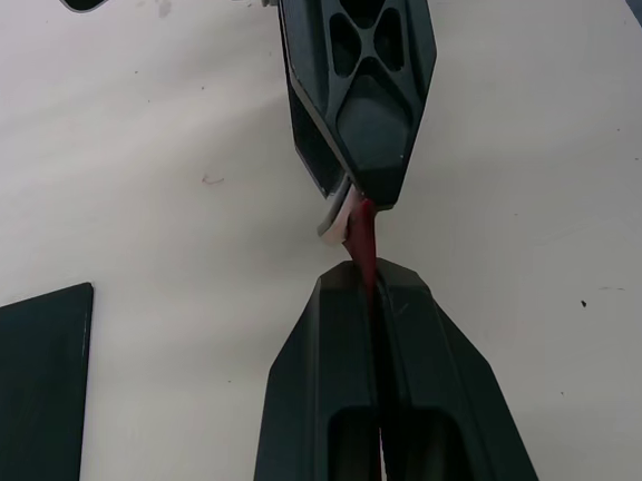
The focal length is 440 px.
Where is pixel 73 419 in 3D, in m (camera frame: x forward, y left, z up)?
(0.179, 0.100, -0.072)

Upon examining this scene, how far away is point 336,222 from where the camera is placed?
10.3cm

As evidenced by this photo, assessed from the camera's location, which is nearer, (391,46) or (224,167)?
(391,46)

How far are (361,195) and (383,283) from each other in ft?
0.07

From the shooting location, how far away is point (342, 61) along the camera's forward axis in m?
0.08

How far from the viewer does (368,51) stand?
3.21 inches

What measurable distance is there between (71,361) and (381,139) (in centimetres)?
17.3

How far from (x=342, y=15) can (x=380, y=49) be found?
0.01 m

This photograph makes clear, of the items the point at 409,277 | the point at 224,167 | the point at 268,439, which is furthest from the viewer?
the point at 224,167

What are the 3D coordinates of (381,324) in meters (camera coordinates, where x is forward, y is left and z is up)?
(0.072, -0.010, -0.014)

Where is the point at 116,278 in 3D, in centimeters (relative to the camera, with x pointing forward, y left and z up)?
(20.3, 9.4, -1.8)

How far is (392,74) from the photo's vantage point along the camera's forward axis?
83mm

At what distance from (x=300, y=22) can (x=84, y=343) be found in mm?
171

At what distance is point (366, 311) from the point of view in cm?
7.1

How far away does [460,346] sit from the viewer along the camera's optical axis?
0.225 ft

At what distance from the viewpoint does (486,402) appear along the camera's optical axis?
0.06 meters

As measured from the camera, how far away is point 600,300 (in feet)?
0.47

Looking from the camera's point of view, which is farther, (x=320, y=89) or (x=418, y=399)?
(x=320, y=89)

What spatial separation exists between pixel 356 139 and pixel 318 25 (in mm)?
22

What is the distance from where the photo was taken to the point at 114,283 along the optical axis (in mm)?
202

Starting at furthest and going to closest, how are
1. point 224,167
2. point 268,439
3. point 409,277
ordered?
1. point 224,167
2. point 409,277
3. point 268,439

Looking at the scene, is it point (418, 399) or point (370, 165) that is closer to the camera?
point (418, 399)

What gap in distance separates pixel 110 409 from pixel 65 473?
0.03 meters
